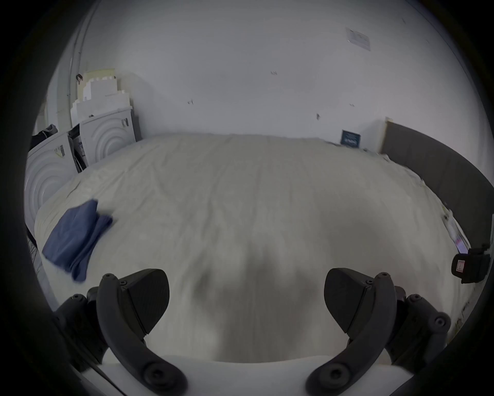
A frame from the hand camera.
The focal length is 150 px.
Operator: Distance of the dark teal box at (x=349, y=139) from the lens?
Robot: 91.3 cm.
